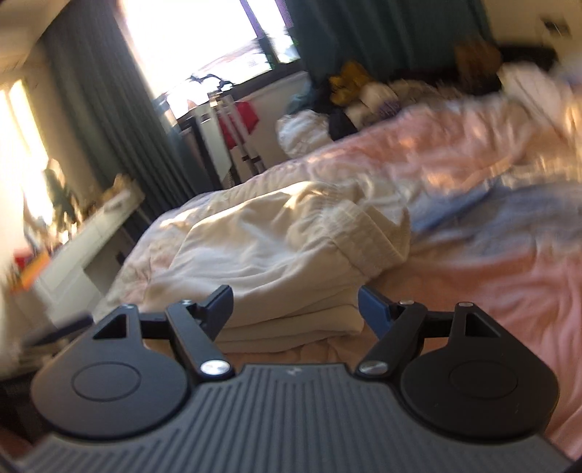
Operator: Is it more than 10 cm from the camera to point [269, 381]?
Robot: nope
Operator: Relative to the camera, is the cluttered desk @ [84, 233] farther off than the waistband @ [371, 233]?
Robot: yep
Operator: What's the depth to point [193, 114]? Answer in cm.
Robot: 96.8 cm
